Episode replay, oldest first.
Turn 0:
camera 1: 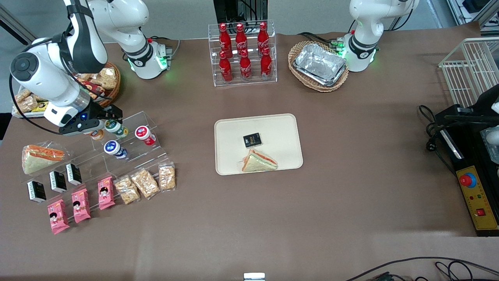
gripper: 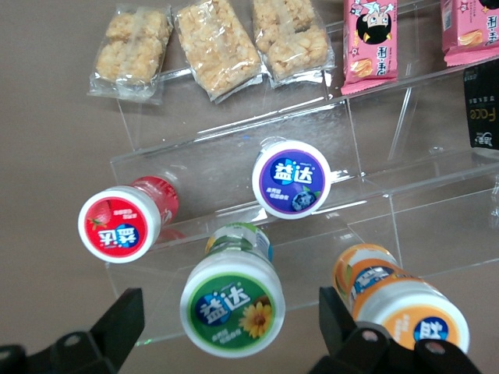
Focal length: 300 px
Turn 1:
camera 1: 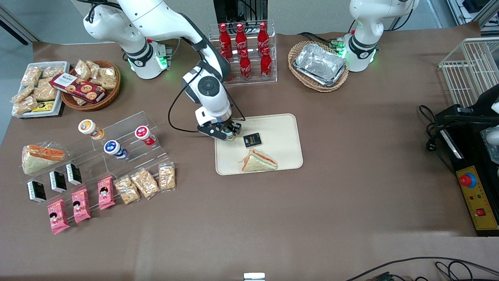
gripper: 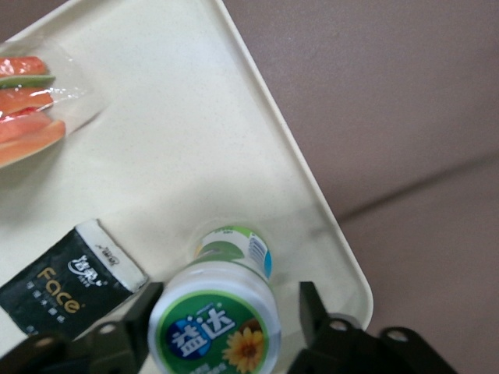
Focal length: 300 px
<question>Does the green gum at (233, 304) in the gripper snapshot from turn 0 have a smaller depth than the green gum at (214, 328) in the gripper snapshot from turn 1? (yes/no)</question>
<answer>No</answer>
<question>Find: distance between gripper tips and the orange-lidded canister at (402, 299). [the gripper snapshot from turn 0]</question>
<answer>8.8 cm</answer>
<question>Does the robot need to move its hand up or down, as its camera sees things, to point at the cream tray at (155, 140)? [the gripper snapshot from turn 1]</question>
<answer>Up</answer>
